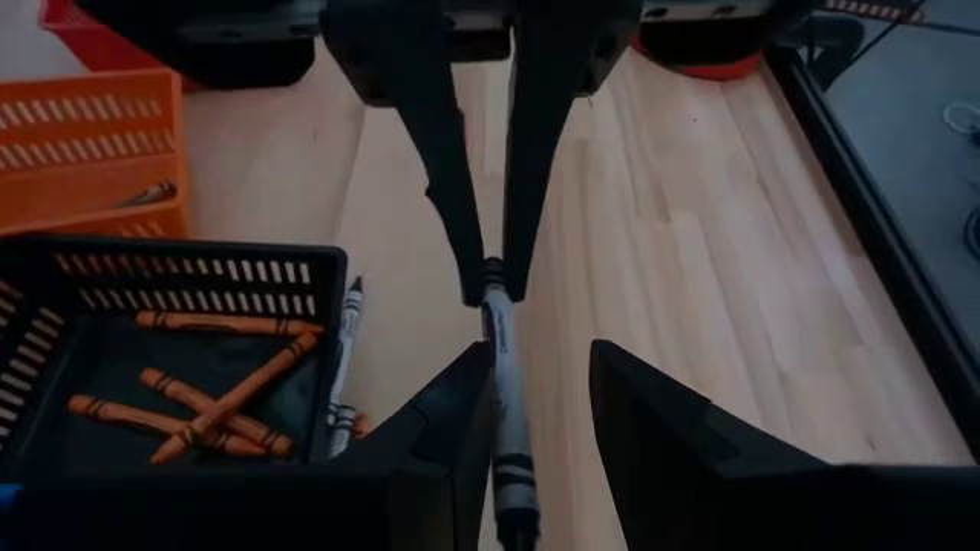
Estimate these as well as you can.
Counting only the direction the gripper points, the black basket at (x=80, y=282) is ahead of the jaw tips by 12.8 centimetres.
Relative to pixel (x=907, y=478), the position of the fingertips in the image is higher.
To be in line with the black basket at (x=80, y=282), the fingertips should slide 21.4 centimetres left.
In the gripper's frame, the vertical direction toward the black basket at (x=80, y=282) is down.
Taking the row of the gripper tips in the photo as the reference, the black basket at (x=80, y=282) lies above it.
